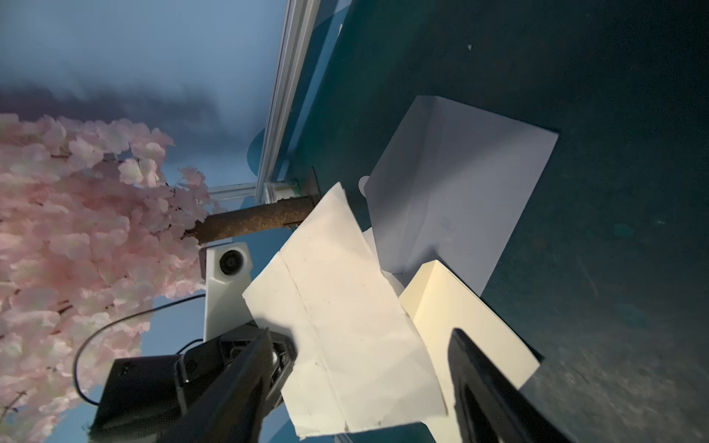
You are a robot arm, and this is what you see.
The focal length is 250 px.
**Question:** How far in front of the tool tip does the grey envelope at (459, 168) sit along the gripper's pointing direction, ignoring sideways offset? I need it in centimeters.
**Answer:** 15.6

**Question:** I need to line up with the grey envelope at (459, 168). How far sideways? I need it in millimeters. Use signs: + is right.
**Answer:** 93

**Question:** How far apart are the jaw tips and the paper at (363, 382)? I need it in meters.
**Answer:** 0.067

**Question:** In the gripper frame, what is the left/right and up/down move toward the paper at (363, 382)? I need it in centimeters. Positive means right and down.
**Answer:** (0.4, 6.2)

